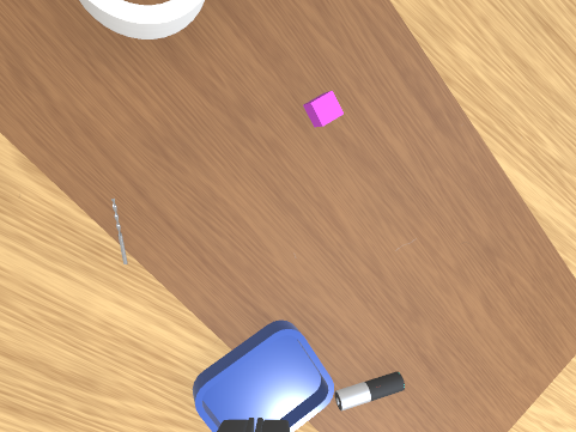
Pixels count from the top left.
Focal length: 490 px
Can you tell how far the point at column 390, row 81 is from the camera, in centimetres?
Approx. 42.8 cm.

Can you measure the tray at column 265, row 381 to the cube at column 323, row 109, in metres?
Approx. 0.240 m.

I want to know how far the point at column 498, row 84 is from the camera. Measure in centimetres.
Approx. 46.0 cm.

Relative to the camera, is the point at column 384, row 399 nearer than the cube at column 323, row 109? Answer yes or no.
No.

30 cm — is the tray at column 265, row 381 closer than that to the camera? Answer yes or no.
No.

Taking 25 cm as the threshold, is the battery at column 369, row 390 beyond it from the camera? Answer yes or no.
Yes.

